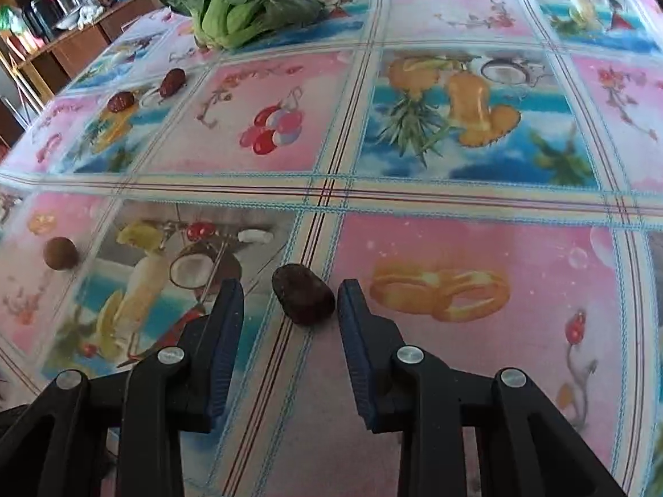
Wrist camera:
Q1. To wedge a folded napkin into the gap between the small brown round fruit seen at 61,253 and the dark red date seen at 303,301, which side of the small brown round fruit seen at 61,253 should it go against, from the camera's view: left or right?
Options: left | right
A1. right

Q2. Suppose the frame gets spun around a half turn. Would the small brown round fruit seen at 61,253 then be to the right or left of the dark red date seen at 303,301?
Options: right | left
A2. right

